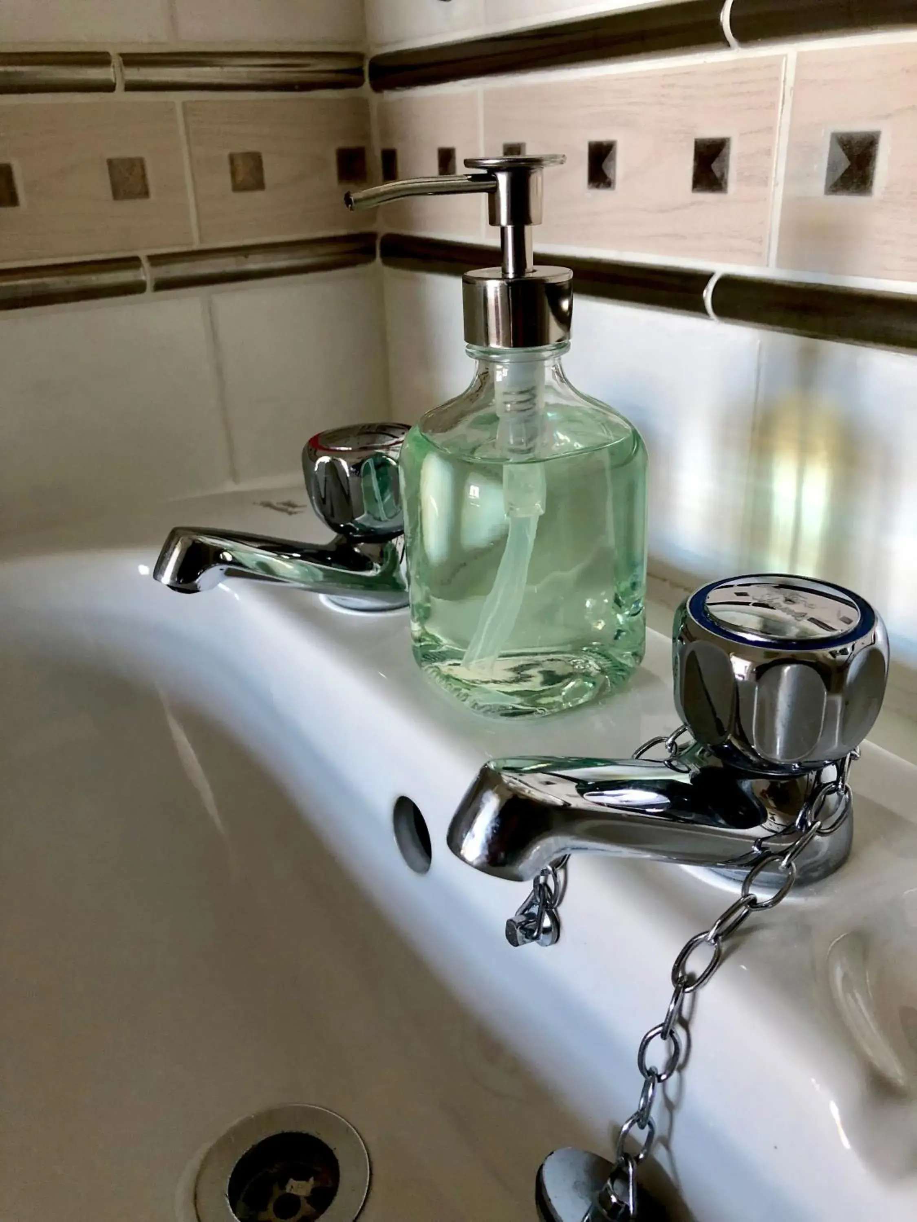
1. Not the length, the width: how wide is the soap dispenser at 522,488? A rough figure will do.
72 millimetres
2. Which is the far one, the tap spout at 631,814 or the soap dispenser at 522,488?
the soap dispenser
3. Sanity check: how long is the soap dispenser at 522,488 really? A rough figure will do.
166 millimetres
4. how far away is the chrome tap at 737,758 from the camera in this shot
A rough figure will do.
363 millimetres
